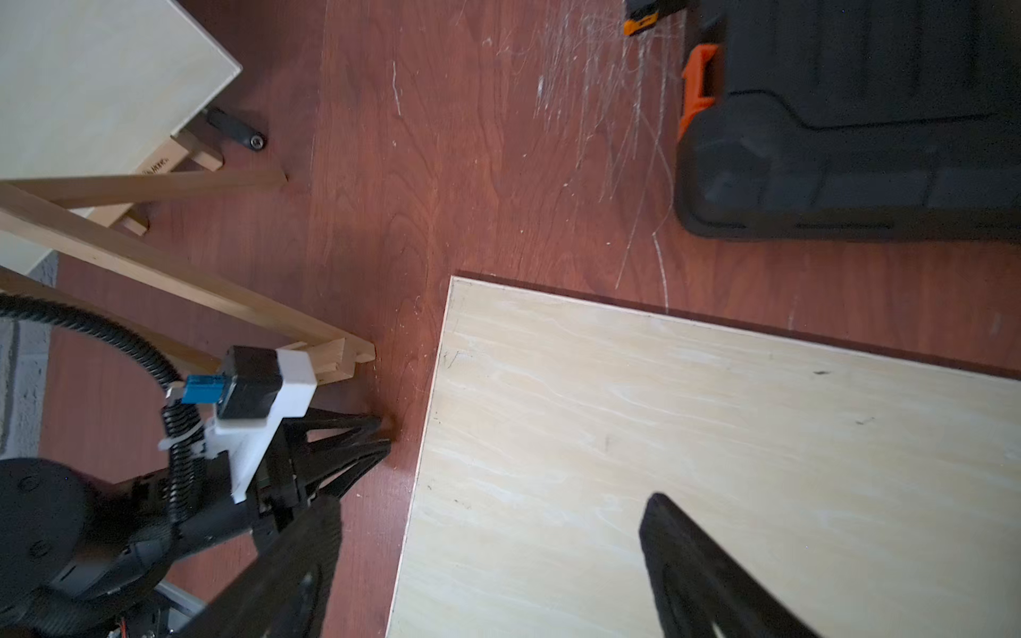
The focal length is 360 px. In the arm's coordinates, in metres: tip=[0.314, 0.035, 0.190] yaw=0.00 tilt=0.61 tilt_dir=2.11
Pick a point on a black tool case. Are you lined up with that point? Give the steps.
Black tool case: pixel (856, 136)
Going straight down, the gripper lands at: (579, 400)
Gap right in the image ≈ 0.130 m
Gap up in the image ≈ 0.128 m
Image right, in the arm's axes = (cos(yaw), sin(yaw)) = (cos(0.00), sin(0.00)) = (1.000, 0.000)
Image up, in the arm's axes = (-sin(yaw), cos(yaw)) = (0.000, 1.000)
Move = gap right * image right + gap up * image up = 0.130 * (1.000, 0.000) + 0.128 * (0.000, 1.000) = (0.130, 0.128) m
Target = tip + move = (0.314, 0.035) + (0.130, 0.128) = (0.444, 0.163) m
Distance to move = sqrt(0.130^2 + 0.128^2) = 0.182 m
Lined up (within 0.02 m)? 0.182 >= 0.02, so no
